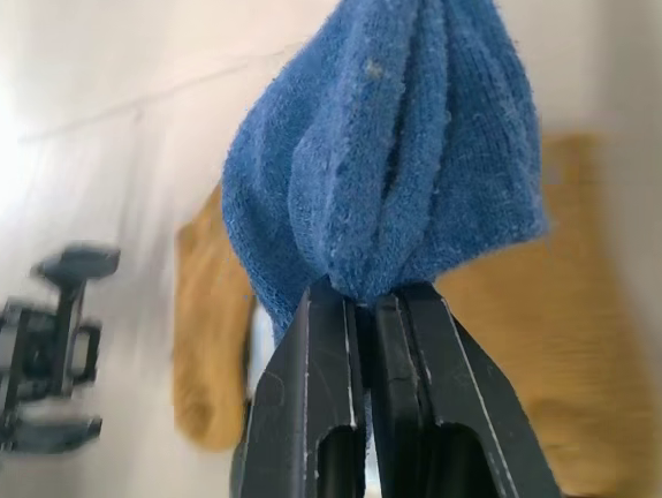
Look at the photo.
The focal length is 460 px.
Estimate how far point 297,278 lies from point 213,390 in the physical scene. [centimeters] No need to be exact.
roughly 20 cm

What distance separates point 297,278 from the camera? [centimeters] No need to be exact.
roughly 11 cm

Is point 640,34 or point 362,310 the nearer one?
point 362,310

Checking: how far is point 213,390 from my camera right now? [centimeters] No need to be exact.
roughly 28 cm

